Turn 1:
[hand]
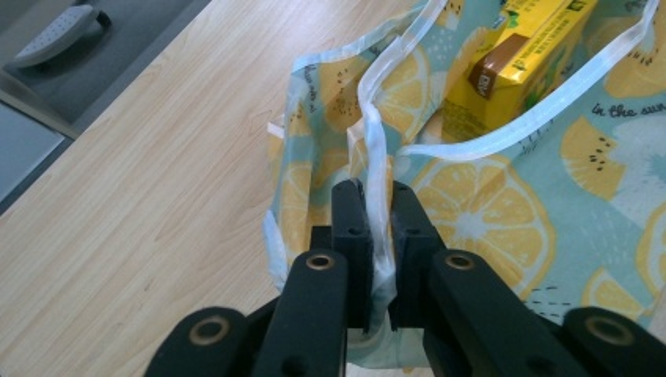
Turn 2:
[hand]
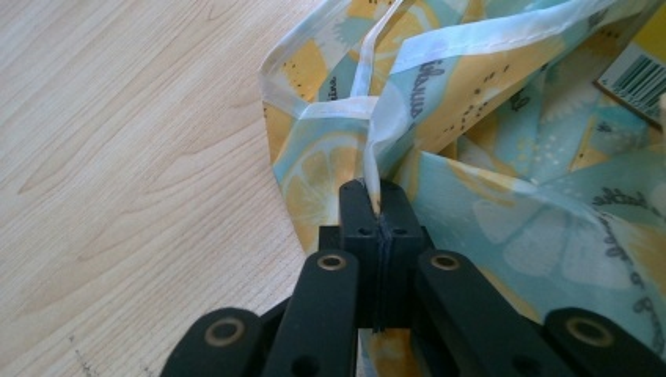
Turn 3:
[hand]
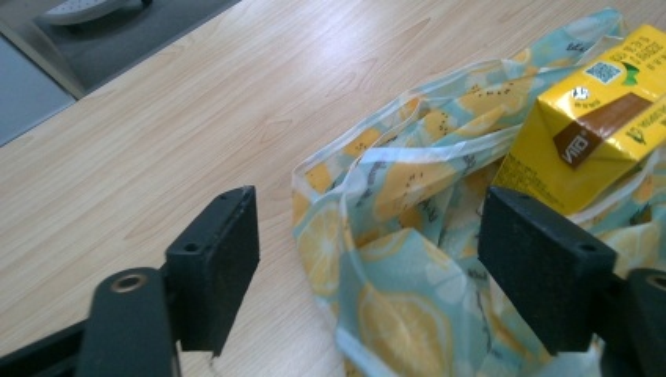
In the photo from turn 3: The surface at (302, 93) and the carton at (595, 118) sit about 22.1 centimetres from each other.
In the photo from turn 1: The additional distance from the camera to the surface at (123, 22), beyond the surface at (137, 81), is 106.1 centimetres.
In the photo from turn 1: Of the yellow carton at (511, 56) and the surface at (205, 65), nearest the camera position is the yellow carton at (511, 56).
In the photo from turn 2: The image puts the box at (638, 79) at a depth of 10.4 centimetres.
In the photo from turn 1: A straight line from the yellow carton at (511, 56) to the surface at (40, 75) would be 188.0 centimetres long.
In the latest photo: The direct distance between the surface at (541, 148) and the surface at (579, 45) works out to 17.2 centimetres.
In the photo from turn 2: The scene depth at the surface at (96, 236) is 14.6 centimetres.
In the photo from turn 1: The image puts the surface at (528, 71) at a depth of 15.5 centimetres.
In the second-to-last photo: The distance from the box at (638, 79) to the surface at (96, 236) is 20.8 centimetres.
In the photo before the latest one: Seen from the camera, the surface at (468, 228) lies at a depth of 9.2 centimetres.
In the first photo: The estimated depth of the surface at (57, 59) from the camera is 144.7 centimetres.
